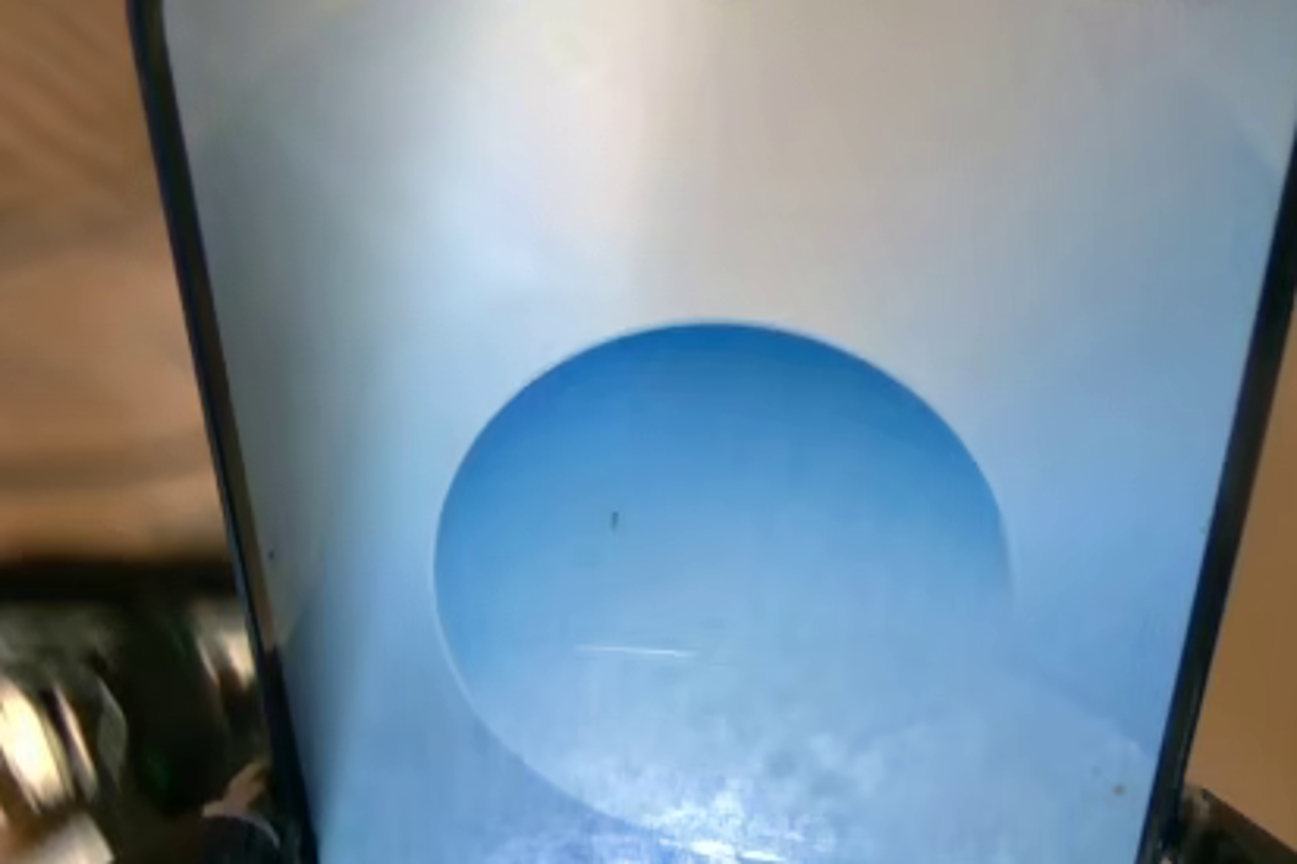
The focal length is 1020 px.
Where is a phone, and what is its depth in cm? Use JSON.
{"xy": [742, 227], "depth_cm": 6.8}
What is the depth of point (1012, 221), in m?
0.068
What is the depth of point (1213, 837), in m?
0.085
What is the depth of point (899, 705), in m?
0.083
